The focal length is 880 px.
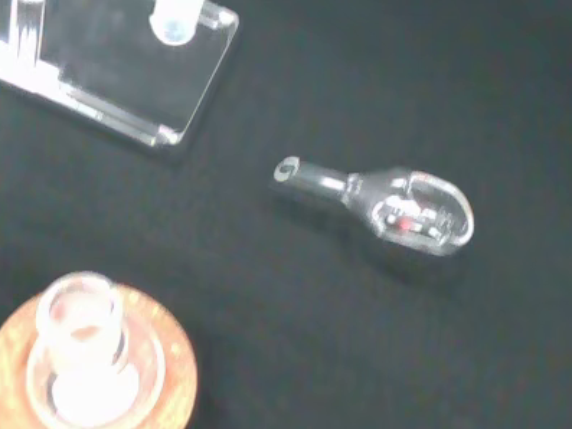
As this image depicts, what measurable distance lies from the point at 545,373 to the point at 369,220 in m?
0.117

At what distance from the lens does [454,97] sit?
0.517 m

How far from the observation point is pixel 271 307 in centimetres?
40.9

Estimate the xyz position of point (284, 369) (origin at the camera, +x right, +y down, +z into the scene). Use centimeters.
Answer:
(-0.1, 7.0, 39.6)

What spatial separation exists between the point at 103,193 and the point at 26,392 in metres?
0.120

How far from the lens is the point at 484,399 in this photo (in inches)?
16.55

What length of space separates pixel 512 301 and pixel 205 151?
0.578ft

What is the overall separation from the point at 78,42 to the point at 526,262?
0.260m

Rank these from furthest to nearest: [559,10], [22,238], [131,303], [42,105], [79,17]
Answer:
[559,10], [79,17], [42,105], [22,238], [131,303]

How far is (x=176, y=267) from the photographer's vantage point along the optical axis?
404mm

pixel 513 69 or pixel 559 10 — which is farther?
pixel 559 10

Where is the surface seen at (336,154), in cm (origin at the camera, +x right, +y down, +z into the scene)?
(2.7, -3.2, 46.7)

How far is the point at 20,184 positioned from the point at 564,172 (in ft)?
0.998

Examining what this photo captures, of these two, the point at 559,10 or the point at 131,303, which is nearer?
the point at 131,303

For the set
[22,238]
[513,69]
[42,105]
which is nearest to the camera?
[22,238]

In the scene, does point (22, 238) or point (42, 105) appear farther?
point (42, 105)

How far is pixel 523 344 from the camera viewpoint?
1.453 ft

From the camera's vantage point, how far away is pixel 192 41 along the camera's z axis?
47.2cm

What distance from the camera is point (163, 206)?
418mm

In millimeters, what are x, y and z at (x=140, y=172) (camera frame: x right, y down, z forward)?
(-69, -20, 424)

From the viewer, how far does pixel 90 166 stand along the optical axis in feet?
1.369

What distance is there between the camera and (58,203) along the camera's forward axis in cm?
40.2

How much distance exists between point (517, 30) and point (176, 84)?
23.9 centimetres
